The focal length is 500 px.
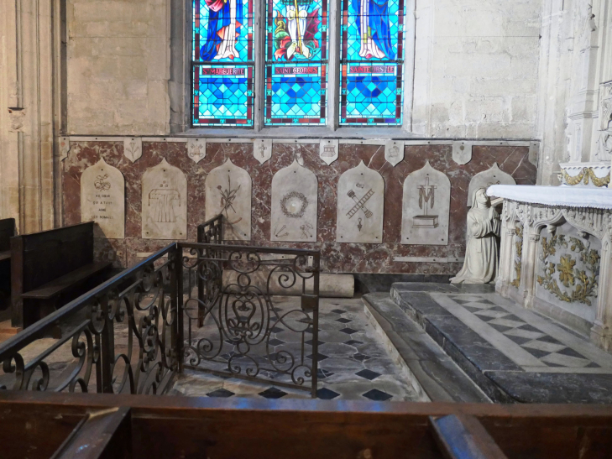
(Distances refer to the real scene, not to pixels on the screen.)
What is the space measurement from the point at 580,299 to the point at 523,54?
3.22 metres

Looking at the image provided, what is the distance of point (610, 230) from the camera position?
3.24m

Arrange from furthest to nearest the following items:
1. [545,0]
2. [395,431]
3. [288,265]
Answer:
[545,0] → [288,265] → [395,431]

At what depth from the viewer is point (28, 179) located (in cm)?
578

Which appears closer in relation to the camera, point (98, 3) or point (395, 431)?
point (395, 431)

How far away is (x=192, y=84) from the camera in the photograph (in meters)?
6.28

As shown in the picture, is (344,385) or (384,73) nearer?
(344,385)

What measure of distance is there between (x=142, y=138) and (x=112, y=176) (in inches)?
22.5

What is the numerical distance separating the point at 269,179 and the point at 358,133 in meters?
1.20

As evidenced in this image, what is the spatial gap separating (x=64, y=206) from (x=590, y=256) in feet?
18.0

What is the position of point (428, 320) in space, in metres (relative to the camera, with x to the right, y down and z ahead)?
(0.99, 0.74, 4.06)

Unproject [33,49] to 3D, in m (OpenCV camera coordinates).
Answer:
(-3.06, -2.01, 5.64)

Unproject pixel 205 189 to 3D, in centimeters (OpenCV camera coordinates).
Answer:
(-119, -48, 593)

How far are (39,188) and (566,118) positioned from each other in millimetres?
5876

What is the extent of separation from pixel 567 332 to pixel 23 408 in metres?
3.67

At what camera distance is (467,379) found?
10.4 feet

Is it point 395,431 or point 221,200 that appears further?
point 221,200

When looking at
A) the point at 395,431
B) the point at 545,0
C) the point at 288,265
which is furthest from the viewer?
the point at 545,0

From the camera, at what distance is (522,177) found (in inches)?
225

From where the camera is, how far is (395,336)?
13.2ft

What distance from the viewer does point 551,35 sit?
545cm

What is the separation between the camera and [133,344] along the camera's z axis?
13.8 ft

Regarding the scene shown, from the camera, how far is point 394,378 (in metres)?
3.47
